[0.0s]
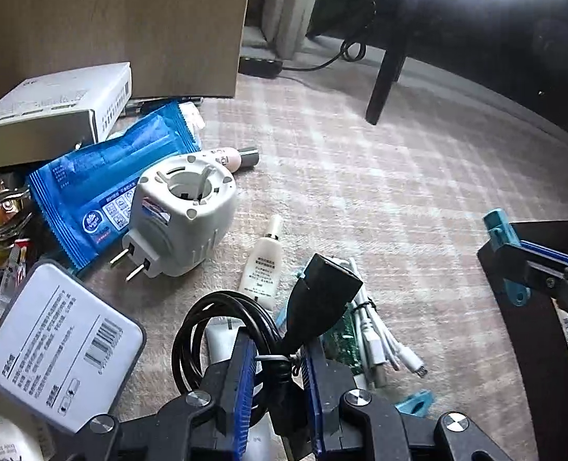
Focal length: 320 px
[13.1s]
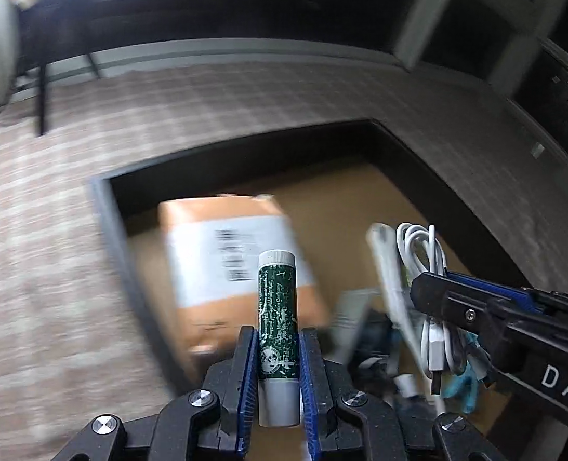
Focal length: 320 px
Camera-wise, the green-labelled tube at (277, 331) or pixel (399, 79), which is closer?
The green-labelled tube at (277, 331)
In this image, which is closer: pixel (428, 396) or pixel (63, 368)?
Pixel (63, 368)
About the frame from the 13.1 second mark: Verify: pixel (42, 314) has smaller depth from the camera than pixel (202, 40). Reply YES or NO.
YES
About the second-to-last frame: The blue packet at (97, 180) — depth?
17.1 cm
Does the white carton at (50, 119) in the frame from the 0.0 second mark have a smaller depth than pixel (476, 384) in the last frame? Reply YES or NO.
YES
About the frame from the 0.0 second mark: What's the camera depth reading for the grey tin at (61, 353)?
11.0 cm
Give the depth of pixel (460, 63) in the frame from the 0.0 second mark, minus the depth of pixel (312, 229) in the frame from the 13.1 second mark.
16.6 cm
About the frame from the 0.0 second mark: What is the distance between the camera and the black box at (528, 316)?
19.1 cm
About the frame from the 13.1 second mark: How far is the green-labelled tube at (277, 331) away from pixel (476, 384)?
22.4 cm
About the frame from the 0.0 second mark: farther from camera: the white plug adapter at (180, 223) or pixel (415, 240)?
Pixel (415, 240)
